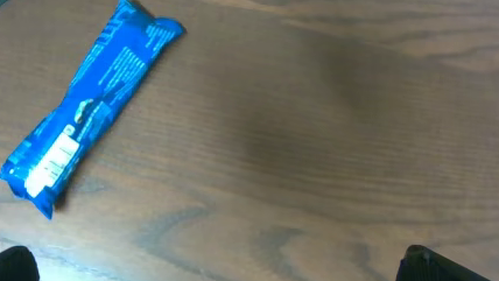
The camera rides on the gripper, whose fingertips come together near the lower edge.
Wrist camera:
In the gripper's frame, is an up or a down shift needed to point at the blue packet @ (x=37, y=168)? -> down
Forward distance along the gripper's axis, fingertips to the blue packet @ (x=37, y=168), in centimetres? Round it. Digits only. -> 16
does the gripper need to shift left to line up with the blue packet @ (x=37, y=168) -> yes
